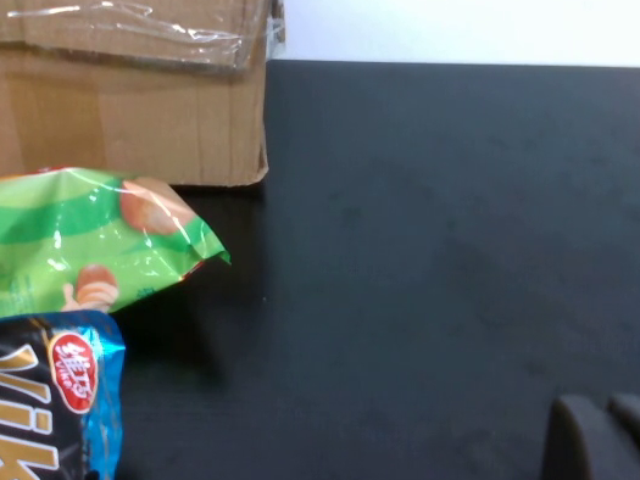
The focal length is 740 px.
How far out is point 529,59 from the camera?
700 mm

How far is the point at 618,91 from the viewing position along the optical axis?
2.158ft

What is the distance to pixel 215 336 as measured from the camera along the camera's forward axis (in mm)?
404

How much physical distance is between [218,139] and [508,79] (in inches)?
11.88

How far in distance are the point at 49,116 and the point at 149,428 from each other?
20.7 centimetres

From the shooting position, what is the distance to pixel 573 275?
1.543 feet

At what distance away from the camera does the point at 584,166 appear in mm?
566

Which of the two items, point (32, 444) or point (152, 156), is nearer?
point (32, 444)

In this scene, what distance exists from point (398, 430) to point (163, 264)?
14.4cm

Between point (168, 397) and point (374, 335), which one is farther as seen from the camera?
point (374, 335)

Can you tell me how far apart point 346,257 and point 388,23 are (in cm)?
28.6

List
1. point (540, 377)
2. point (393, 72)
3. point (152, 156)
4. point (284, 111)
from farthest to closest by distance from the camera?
point (393, 72) > point (284, 111) > point (152, 156) > point (540, 377)

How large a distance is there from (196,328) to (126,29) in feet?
0.55

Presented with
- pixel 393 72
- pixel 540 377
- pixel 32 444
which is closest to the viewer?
pixel 32 444

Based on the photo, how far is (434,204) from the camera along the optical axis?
1.681ft

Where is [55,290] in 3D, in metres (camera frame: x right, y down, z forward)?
(-0.132, 0.025, 0.369)

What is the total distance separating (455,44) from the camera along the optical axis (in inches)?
26.83

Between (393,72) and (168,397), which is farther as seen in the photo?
(393,72)

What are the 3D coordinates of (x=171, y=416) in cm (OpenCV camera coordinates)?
(-7.3, 8.7, 36.4)

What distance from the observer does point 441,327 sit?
1.397ft

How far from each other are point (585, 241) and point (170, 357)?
28.4 cm

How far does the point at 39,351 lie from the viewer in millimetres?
330

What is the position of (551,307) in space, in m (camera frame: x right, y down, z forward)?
(0.139, 0.041, 0.447)
